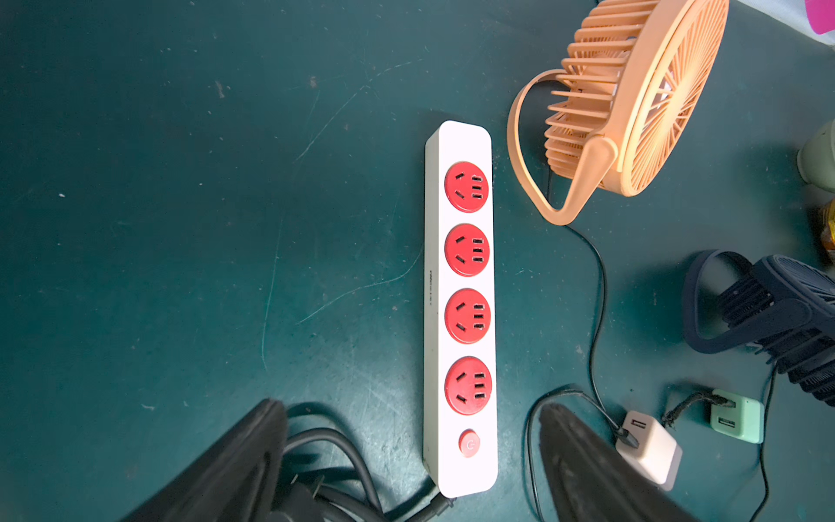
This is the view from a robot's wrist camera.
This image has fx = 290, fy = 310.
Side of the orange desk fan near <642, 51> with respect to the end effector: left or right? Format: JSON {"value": "right"}
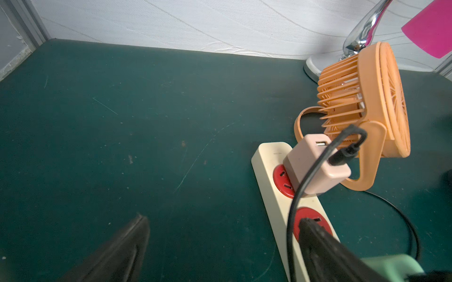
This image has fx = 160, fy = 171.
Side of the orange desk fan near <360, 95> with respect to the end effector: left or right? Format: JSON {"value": "right"}
